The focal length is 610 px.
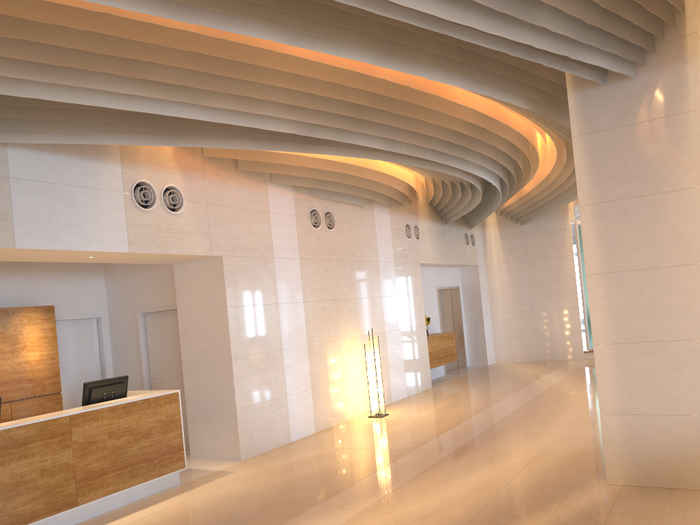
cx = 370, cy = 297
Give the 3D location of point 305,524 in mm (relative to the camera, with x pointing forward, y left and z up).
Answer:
(5116, 555, -1917)

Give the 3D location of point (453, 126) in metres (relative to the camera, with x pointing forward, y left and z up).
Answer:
(7.09, -0.97, 2.00)

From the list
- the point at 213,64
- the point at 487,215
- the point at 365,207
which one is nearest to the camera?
the point at 213,64

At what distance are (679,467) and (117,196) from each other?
19.6 ft

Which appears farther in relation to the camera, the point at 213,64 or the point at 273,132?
the point at 273,132

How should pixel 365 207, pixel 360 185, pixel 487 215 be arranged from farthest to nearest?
1. pixel 487 215
2. pixel 365 207
3. pixel 360 185

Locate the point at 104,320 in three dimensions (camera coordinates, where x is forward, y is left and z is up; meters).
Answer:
(9.08, 3.99, -0.34)

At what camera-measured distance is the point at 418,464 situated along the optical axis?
6.68 m

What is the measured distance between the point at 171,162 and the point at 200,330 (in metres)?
2.17

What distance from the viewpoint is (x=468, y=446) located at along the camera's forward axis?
7302 mm

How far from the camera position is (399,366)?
452 inches

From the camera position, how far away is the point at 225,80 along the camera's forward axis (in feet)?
16.6

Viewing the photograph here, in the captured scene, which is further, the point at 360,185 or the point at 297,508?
the point at 360,185

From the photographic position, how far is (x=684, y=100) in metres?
5.00

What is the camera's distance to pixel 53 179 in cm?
579

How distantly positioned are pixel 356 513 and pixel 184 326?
392 cm

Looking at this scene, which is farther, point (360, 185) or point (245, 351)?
point (360, 185)

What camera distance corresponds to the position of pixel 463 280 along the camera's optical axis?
15.9 metres

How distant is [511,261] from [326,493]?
36.4 ft

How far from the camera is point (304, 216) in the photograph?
365 inches

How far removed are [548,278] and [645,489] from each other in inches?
418

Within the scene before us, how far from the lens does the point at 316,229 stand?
31.1 feet

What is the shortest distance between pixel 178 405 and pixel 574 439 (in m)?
4.59
